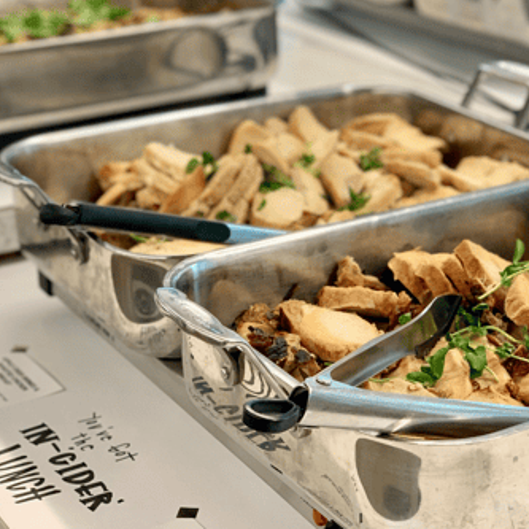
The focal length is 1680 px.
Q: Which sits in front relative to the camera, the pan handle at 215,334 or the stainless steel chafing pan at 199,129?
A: pan handle
